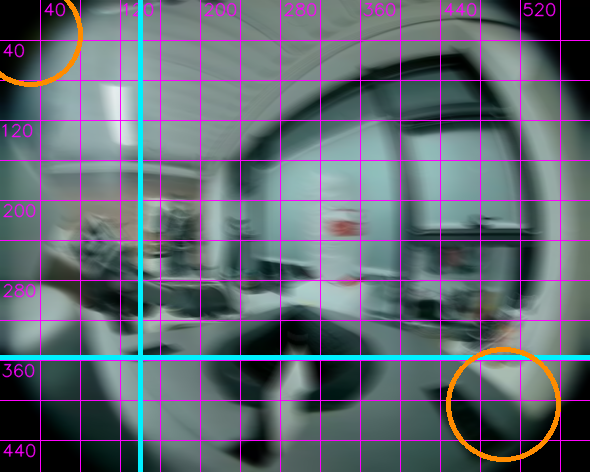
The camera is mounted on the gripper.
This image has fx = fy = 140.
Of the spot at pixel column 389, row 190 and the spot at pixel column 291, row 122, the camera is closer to the spot at pixel column 389, row 190.
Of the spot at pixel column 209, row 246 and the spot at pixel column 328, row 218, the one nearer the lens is the spot at pixel column 328, row 218.
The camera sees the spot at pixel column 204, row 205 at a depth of 9.6 ft.
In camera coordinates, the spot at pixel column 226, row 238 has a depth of 7.9 ft.
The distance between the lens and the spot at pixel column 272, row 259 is 5.7 ft.
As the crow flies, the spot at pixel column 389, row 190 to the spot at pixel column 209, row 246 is 10.1 ft.
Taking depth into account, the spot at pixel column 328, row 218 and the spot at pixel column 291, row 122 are 5.6 ft apart.
